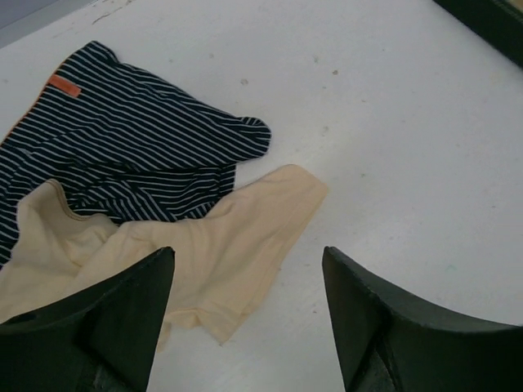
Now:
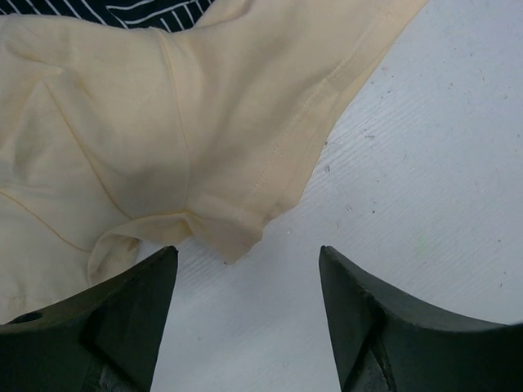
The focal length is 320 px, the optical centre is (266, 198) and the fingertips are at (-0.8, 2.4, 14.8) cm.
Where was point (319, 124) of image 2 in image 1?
[273, 259]
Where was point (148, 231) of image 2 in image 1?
[176, 319]
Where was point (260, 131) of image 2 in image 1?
[238, 264]
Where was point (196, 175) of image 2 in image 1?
[203, 288]
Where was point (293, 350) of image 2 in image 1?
out of view
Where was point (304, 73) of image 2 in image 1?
[261, 234]
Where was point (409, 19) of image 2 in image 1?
[318, 203]
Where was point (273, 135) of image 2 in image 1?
[245, 265]
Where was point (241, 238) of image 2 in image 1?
[228, 325]
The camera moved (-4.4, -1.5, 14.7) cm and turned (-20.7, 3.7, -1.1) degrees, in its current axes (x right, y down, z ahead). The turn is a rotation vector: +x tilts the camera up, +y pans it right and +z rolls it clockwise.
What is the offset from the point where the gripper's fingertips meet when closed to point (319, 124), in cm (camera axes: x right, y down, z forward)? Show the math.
In image 1: (273, 259)
Lens distortion: small
With the camera's turn undone = (273, 259) rotated by (20.7, -3.7, 1.1) degrees = (252, 142)
Shift in x = 252 - 319 = -67 px
Pixels from centre = 252 - 266 = -14 px
Depth = (focal length · move right - pixels from centre · move ahead) / shift = (320 · (-4.4) - (-14) · 14.7) / (-67) = (-1408 - (-205.8)) / (-67) = -1202.2 / (-67) = 17.9 cm
Right of the camera = (x - centre x) · depth / focal length = (319 - 266) · 17.9 / 320 = 3.0 cm
Down from the camera = (y - centre y) · depth / focal length = (124 - 198) · 17.9 / 320 = -4.1 cm
Offset = (right, down, depth) - fingertips = (3.0, -4.1, 17.9) - (-0.8, 2.4, 14.8) = (3.8, -6.5, 3.1) cm
Is that point where the fingertips would close? no
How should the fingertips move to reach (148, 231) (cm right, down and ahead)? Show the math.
In image 1: (176, 319)
Lens distortion: small, but the parallax is too slight for a reliable depth
Depth by eye ≈ 15.1 cm
Right of the camera = (x - centre x) · depth / focal length = (148 - 266) · 15.1 / 320 = -5.6 cm
Down from the camera = (y - centre y) · depth / focal length = (231 - 198) · 15.1 / 320 = 1.6 cm
Offset = (right, down, depth) - fingertips = (-5.6, 1.6, 15.1) - (-0.8, 2.4, 14.8) = (-4.8, -0.8, 0.3) cm
Is that point where the fingertips would close? maybe
